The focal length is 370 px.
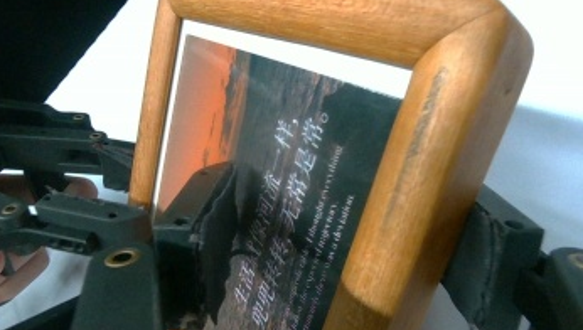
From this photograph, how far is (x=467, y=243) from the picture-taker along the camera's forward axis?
0.257ft

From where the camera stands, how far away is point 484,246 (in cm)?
7.3

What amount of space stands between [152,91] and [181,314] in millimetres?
97

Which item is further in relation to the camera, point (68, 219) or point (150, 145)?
point (150, 145)

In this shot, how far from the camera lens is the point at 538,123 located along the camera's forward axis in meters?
0.138

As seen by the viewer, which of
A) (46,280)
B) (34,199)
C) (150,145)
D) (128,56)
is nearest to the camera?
(150,145)

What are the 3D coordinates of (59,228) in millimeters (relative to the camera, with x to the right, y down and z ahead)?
(-85, 23, 133)

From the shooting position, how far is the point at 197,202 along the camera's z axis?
0.083m

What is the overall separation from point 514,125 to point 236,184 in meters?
0.112

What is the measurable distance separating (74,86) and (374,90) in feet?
1.388

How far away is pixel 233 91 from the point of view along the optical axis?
11.0 centimetres

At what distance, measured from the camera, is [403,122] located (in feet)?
0.218

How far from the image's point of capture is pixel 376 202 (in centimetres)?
6.9

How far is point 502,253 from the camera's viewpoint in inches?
2.75

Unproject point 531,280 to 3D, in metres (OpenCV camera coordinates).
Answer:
(0.046, 0.022, 0.068)

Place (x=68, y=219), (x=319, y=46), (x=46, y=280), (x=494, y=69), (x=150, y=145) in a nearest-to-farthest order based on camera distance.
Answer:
(x=494, y=69) < (x=319, y=46) < (x=68, y=219) < (x=150, y=145) < (x=46, y=280)

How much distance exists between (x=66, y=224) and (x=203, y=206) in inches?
3.19

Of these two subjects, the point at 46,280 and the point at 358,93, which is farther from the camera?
the point at 46,280

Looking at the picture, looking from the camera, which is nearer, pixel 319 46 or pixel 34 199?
pixel 319 46

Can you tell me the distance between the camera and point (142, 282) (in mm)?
61

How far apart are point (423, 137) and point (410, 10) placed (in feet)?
0.077

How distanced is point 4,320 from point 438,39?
344 millimetres

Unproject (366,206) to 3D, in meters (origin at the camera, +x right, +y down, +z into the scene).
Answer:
(0.015, 0.008, 0.071)
